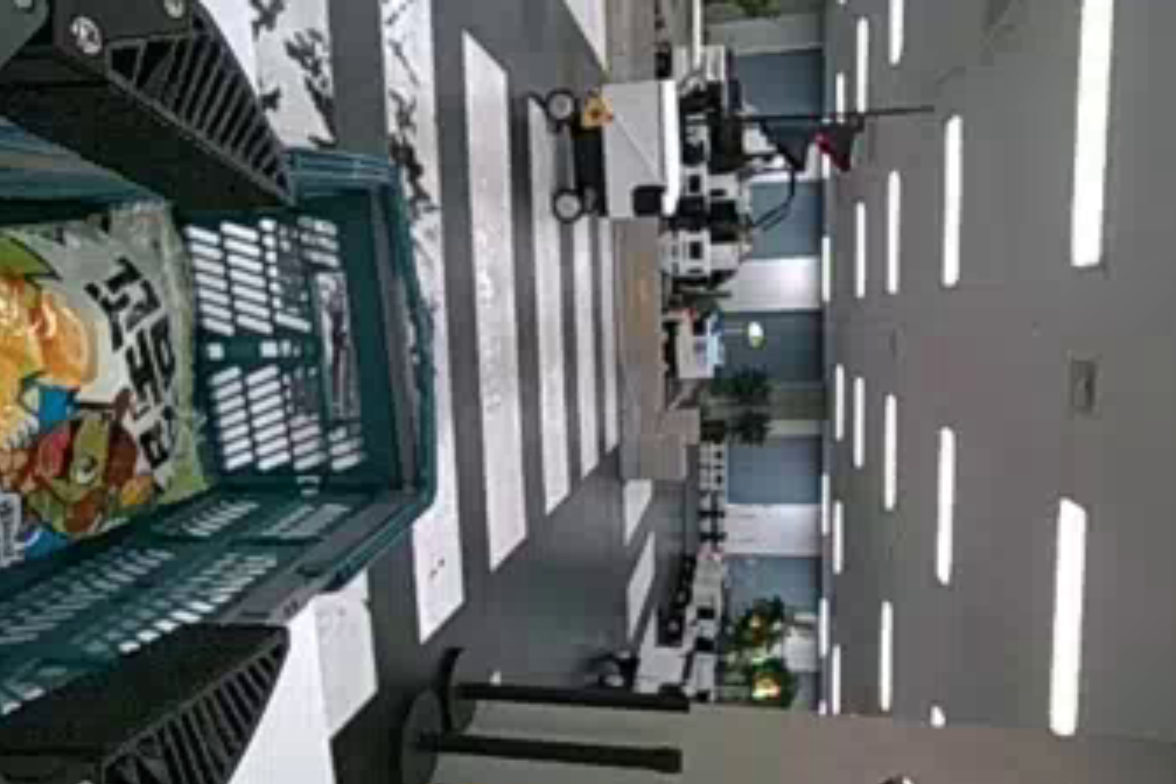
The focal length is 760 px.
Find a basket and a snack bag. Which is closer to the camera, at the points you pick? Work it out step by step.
Basket: pixel (316, 369), depth ~ 47.1 cm
Snack bag: pixel (68, 449), depth ~ 33.1 cm
Compare the depths: 33.1 < 47.1
Closer to the camera: snack bag
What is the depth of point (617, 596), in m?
6.520
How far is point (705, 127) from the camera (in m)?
8.476
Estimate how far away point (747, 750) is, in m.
2.742
